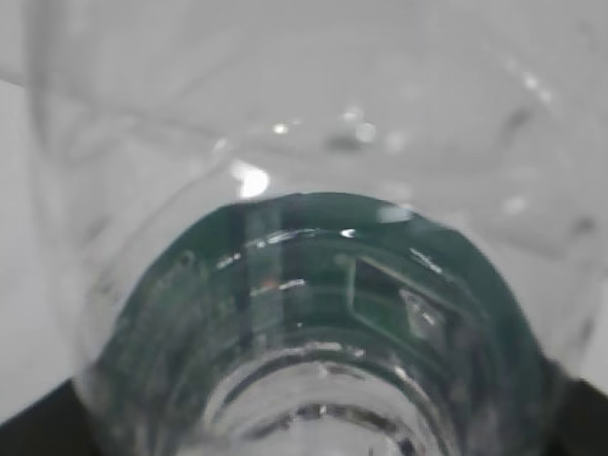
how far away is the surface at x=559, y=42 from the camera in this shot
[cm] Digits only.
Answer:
42.7
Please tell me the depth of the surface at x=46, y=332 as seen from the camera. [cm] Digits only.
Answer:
44.5
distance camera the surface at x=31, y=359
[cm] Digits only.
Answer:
42.6
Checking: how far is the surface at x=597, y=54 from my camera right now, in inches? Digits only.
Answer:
16.7
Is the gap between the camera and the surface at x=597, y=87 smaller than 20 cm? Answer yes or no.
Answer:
No.
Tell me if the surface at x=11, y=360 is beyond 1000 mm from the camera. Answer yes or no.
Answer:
No.
